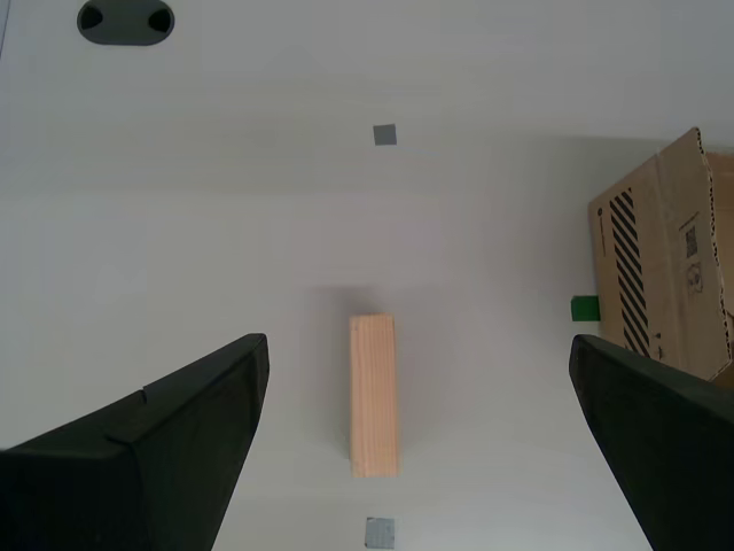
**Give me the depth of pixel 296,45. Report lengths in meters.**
About 0.484 m.

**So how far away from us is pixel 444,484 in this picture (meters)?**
About 0.398 m.

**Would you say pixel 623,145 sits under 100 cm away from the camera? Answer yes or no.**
Yes.

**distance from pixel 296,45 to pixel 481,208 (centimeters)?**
About 26.6 cm.

